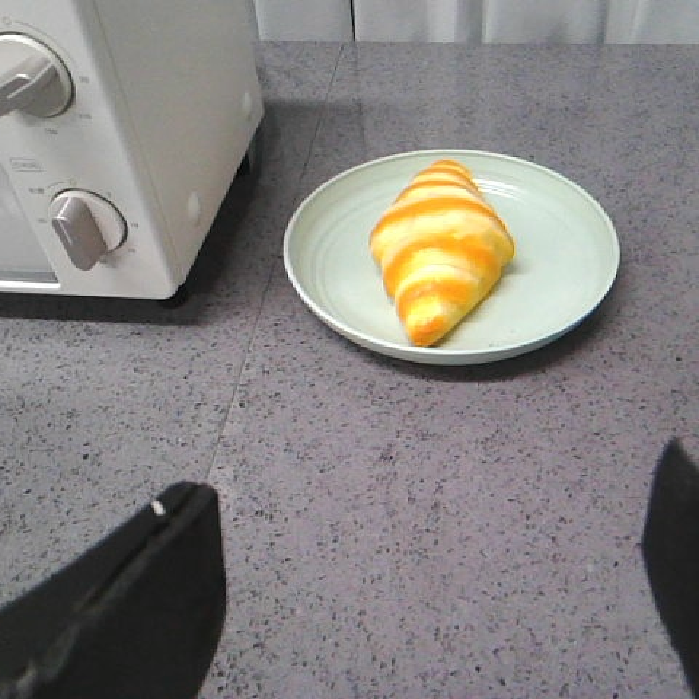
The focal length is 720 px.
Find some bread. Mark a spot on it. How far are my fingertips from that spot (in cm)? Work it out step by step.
Where the fingertips would meet: at (433, 529), depth ≈ 11.7 cm
Bread: at (440, 241), depth ≈ 39.5 cm
Ahead = object depth − fingertip depth = 39.5 − 11.7 = 27.8 cm
Right of the fingertips ≈ 1.1 cm
Down from the fingertips ≈ -8.3 cm
Straight-line distance = √(ahead² + right² + down²) = √(27.8² + 1.1² + (-8.3)²) = 29.0 cm
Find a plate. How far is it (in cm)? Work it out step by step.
Position in the image: (559, 275)
Edge pixels: (284, 257), (619, 257)
Size in pixels = 619 − 284 = 335 px
Real size ≈ 19.3 cm
Distance from the camera = focal length × real size / size in pixels = 720 × 19.3 / 335 = 41.5 cm
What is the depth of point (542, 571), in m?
0.304
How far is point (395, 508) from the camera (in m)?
0.326
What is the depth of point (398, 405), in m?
0.371
